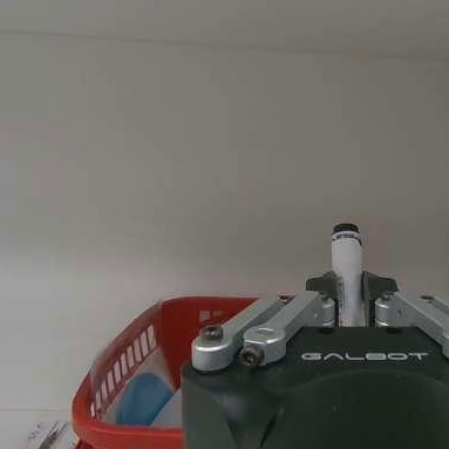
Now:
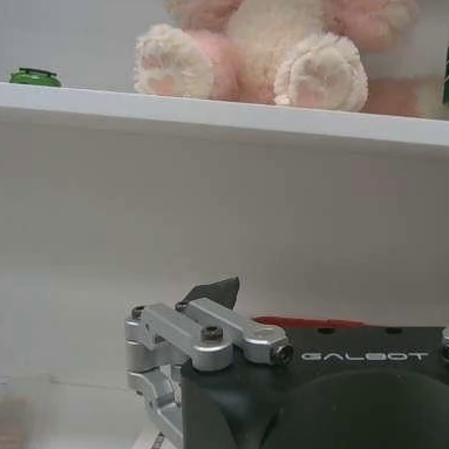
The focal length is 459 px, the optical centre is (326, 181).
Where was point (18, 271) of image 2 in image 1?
out of view
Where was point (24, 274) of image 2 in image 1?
out of view
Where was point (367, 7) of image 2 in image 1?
out of view
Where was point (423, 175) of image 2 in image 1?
[408, 82]
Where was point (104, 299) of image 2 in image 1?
out of view
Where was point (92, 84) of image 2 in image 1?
out of view
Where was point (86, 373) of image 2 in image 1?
out of view
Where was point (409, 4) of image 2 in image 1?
out of view
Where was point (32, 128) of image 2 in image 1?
out of view
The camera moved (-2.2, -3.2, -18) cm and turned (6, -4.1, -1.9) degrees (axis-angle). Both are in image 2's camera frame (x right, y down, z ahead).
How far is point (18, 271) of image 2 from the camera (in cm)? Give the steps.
In image 1: out of view, so can't triangulate
Estimated depth ≈ 57.2 cm
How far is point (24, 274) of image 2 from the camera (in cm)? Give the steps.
In image 1: out of view, so can't triangulate
Estimated depth ≈ 57.2 cm
